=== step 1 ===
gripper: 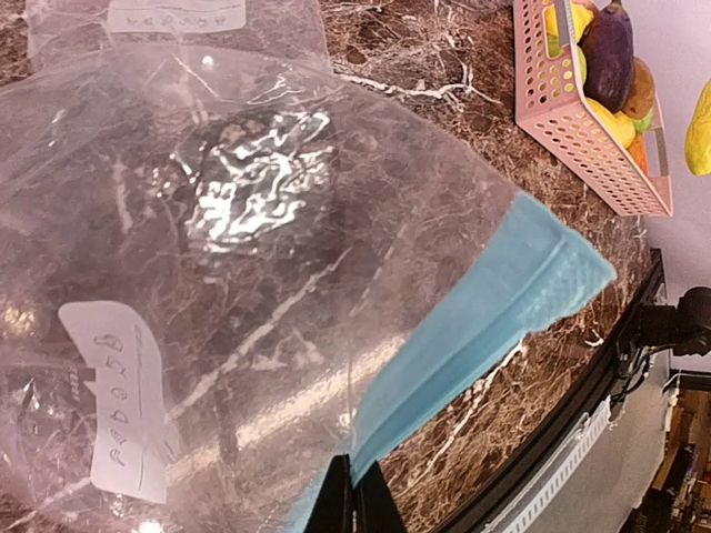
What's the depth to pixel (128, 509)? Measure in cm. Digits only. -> 16.1
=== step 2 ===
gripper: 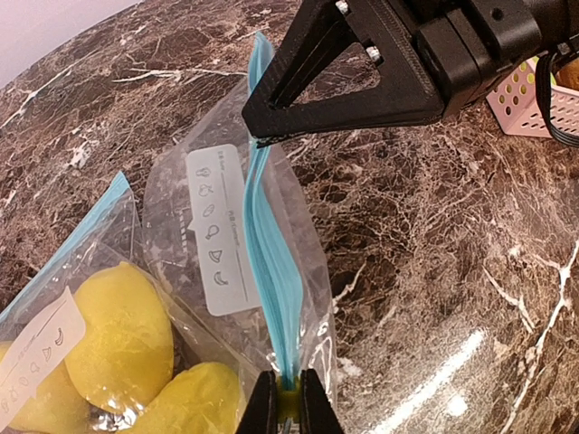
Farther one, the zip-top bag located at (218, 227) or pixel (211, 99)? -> pixel (211, 99)
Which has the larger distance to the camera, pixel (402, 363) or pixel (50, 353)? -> pixel (402, 363)
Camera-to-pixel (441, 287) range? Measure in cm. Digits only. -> 19.3
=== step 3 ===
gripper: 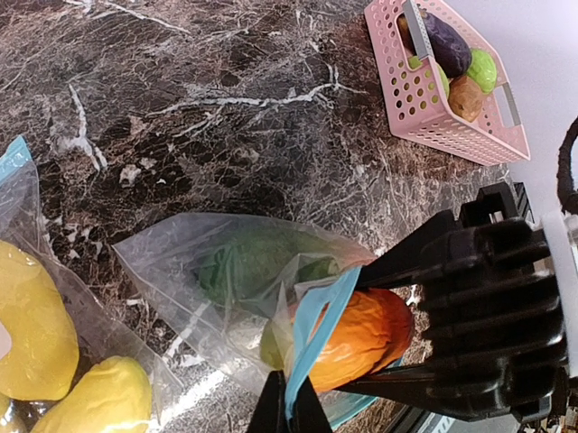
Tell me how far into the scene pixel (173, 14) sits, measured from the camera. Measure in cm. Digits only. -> 21.4
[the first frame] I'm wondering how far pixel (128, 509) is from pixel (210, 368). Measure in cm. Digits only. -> 10.1
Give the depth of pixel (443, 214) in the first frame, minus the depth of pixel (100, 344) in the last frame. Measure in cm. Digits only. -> 11.2
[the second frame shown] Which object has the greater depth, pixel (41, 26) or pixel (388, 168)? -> pixel (41, 26)
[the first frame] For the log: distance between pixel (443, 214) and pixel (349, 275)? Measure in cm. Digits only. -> 9.1
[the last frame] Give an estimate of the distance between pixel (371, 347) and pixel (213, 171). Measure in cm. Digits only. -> 15.7
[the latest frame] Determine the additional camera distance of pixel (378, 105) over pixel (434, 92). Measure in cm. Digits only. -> 6.4
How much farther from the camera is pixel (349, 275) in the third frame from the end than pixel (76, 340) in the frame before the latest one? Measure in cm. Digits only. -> 11.7
